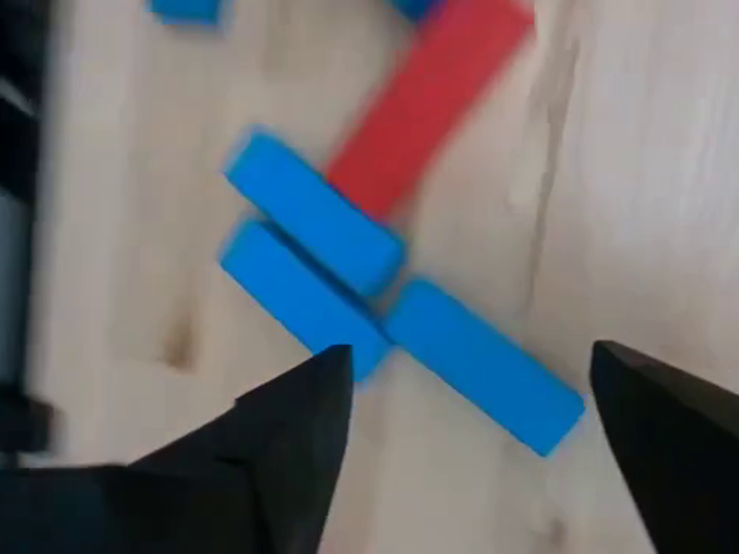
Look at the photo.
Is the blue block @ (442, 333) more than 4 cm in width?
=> No.
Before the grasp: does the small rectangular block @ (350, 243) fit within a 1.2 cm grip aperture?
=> No.
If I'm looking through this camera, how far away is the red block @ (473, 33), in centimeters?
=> 16
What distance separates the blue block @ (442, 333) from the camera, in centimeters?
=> 17
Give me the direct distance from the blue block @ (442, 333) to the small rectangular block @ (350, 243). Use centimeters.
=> 5
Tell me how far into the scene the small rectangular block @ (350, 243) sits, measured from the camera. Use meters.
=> 0.18
